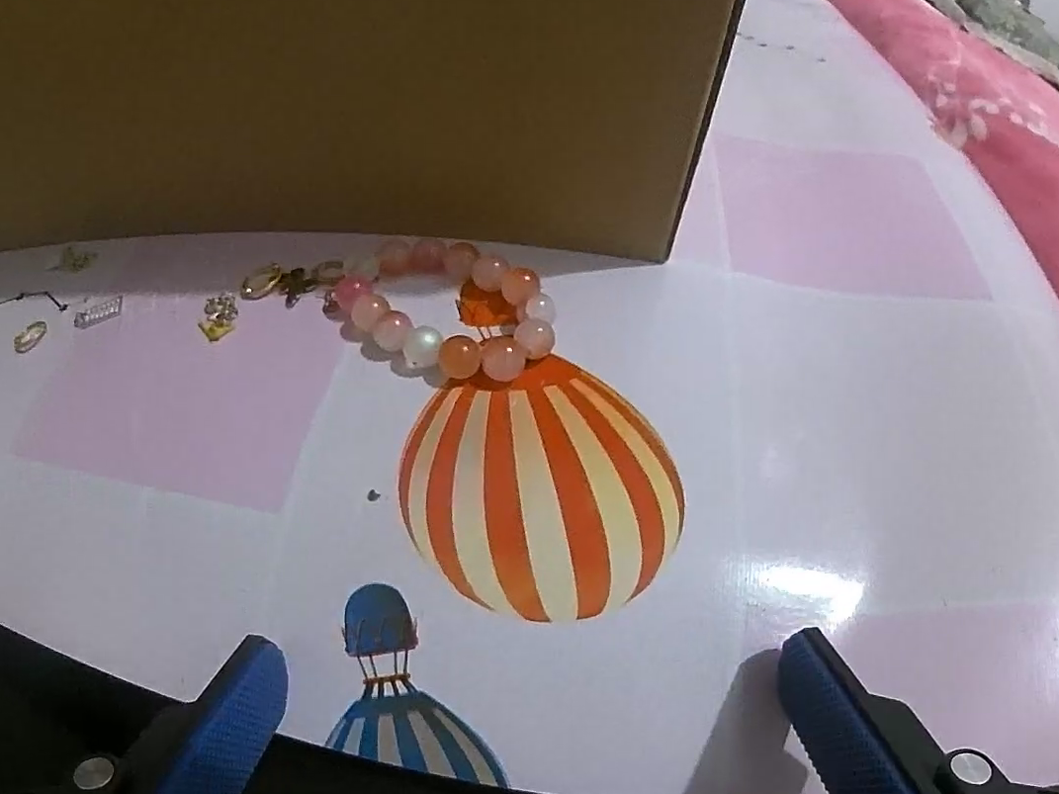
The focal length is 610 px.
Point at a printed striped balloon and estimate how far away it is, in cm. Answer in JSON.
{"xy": [539, 489], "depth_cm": 12.6}
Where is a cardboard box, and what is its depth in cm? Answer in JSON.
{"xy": [484, 43], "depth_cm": 10.9}
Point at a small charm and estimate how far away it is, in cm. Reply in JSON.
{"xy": [111, 307], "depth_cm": 14.8}
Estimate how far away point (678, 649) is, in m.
0.110
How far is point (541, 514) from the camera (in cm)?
12.3
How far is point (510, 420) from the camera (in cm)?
13.4
